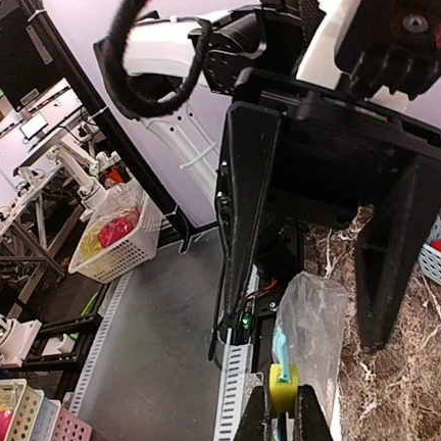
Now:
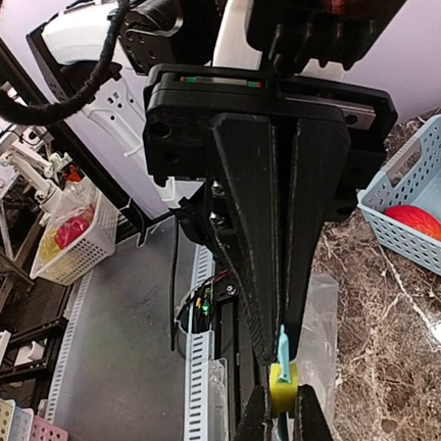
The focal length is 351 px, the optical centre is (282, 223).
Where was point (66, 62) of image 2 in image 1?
[133, 74]
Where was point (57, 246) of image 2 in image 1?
[99, 244]
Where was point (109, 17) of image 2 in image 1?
[191, 36]
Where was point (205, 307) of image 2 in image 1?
[245, 321]
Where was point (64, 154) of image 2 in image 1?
[112, 154]
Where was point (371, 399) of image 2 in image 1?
[402, 425]
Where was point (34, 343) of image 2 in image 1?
[65, 336]
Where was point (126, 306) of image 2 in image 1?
[164, 311]
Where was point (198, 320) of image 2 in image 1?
[237, 332]
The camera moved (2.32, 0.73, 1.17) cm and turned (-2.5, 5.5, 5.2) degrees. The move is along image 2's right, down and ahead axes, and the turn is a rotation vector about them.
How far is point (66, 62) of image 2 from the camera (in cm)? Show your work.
In image 1: (133, 74)
Lens distortion: too large to triangulate
Estimated depth ~ 32.0 cm
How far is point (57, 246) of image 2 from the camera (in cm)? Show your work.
In image 1: (99, 244)
Lens distortion: too large to triangulate
Estimated depth ~ 70.0 cm
